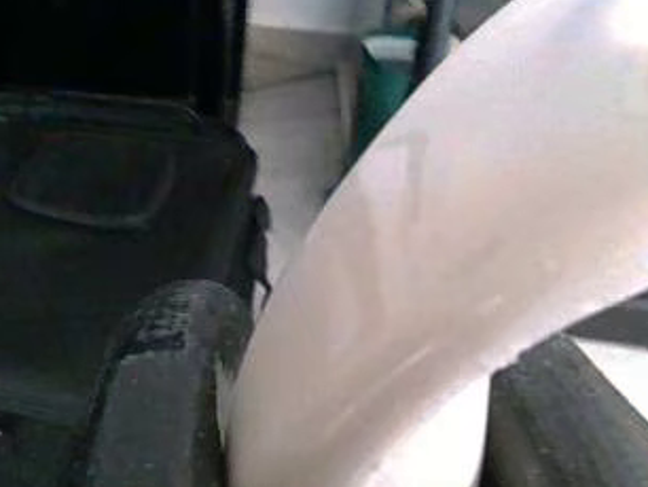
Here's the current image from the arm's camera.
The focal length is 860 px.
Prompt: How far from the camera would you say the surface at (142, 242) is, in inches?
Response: 33.0 inches

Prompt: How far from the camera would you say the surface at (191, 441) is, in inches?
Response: 2.5 inches

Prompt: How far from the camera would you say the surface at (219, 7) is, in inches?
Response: 41.0 inches

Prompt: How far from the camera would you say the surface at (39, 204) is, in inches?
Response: 34.4 inches

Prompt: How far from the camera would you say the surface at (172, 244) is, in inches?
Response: 33.0 inches

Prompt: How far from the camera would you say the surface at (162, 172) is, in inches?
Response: 37.2 inches

